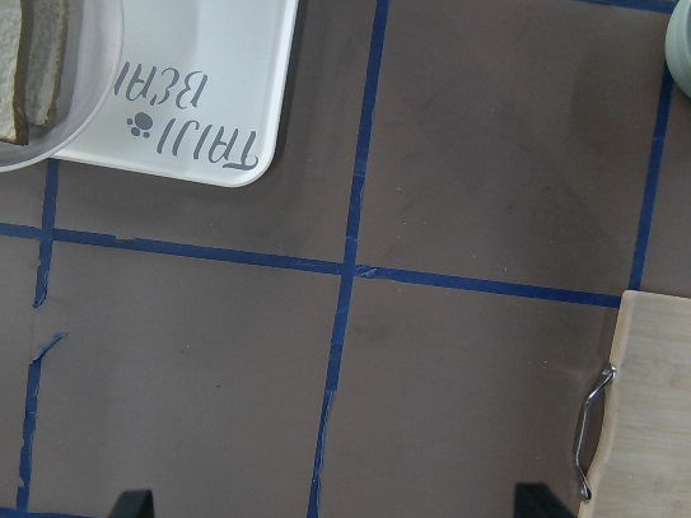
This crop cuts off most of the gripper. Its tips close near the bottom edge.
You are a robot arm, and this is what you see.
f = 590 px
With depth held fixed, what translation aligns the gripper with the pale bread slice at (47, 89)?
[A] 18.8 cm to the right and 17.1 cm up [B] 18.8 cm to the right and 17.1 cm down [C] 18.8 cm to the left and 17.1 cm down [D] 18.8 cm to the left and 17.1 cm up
[D]
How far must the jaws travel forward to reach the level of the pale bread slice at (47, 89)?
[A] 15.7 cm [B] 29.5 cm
[B]
